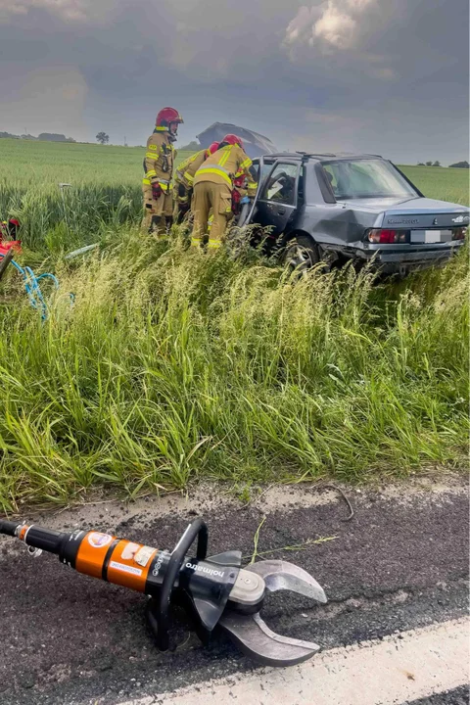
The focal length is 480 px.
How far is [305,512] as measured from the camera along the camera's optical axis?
233 centimetres

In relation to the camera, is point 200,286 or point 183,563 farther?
point 200,286

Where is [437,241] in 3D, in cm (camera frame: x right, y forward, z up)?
(199, 472, 110)

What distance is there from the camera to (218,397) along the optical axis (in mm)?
2910

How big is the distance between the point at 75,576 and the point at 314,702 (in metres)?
0.99

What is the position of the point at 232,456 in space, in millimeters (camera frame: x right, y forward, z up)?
(-13, 2639, -574)

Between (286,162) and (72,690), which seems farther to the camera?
(286,162)

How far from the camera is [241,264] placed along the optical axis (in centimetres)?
526

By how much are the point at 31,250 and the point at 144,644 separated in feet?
18.5

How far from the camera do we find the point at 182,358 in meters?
3.16

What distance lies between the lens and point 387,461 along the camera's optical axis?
9.00ft

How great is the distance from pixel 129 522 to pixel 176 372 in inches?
44.0

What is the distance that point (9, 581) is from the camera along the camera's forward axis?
186 centimetres

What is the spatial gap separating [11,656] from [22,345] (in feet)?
6.53

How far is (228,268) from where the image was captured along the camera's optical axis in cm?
497

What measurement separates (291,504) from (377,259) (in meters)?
2.93

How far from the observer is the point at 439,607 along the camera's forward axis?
188cm

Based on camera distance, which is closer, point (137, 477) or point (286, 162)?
point (137, 477)

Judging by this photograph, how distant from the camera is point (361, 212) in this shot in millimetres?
4559

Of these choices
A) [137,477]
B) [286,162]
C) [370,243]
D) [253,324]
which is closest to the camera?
[137,477]

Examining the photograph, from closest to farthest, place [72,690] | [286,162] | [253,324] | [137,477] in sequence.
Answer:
1. [72,690]
2. [137,477]
3. [253,324]
4. [286,162]

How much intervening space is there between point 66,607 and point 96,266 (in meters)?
2.97

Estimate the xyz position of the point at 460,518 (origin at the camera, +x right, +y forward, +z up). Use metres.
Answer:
(1.13, 2.40, -0.83)
